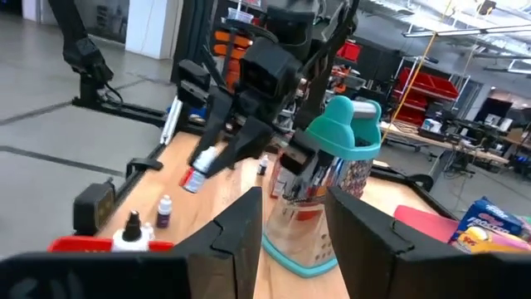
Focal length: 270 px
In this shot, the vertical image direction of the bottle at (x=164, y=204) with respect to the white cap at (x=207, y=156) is down.
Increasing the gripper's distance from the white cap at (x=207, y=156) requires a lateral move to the right.
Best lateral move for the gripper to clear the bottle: right.
